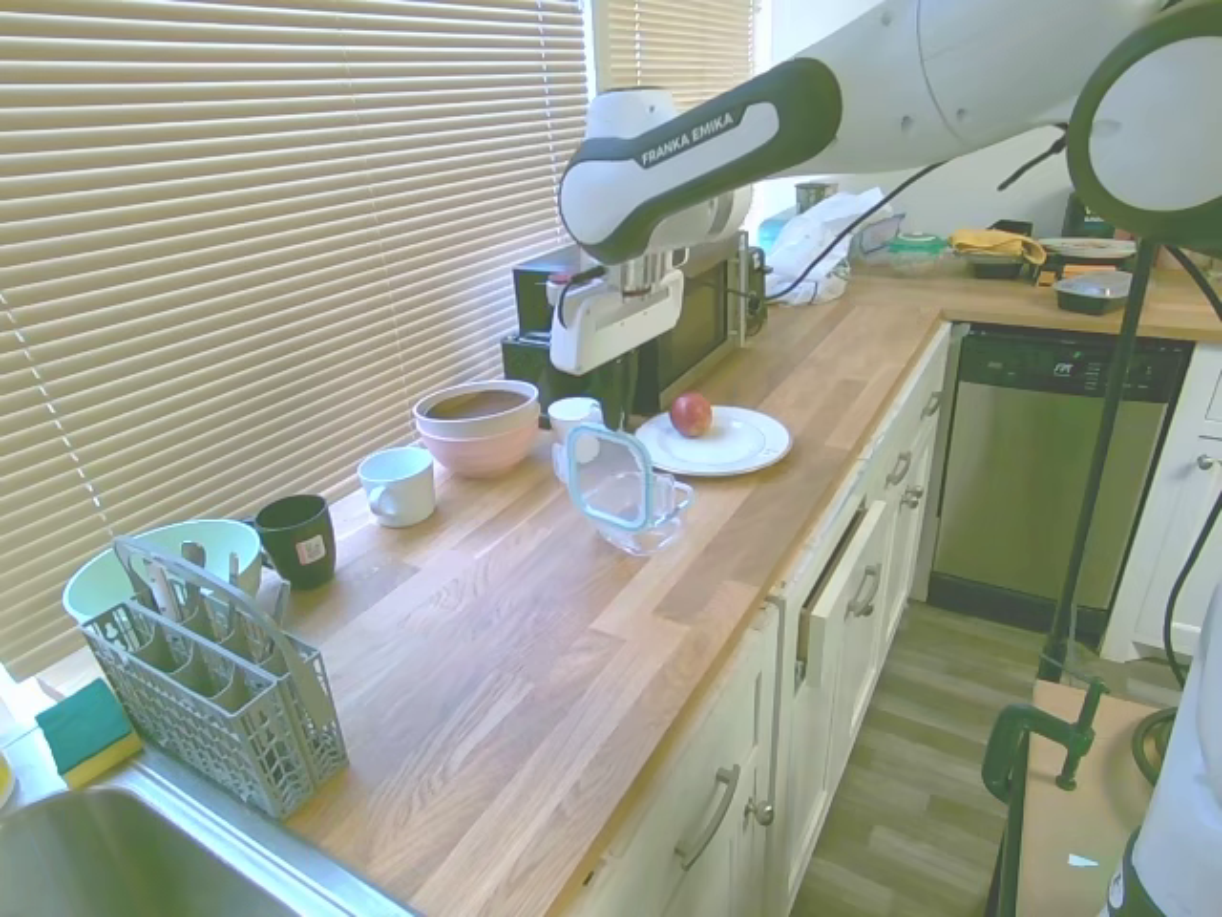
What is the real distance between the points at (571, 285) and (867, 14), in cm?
33.3
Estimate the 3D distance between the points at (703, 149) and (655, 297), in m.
0.304
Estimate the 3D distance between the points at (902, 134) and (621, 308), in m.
0.352
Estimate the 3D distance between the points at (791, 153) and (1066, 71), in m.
0.152
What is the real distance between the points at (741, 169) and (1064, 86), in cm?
18.6
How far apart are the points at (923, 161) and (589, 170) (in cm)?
24.3
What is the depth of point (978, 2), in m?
0.405
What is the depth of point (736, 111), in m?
0.495
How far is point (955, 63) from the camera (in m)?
0.422
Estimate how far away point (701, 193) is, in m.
0.533
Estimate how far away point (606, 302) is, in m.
0.739
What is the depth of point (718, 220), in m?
0.646
